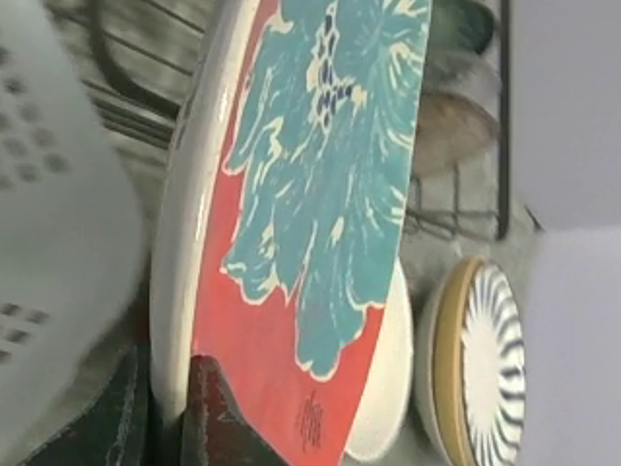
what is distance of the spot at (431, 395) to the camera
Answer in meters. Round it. About 0.64 meters.
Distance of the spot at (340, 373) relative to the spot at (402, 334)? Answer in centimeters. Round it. The distance is about 14 centimeters.
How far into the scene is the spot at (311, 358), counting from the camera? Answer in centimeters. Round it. That's 26 centimeters.
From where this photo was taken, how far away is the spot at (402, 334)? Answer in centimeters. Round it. The camera is 41 centimeters from the spot at (402, 334).
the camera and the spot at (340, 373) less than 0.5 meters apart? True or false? true
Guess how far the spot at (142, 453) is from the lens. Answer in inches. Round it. The spot at (142, 453) sits about 4 inches away.
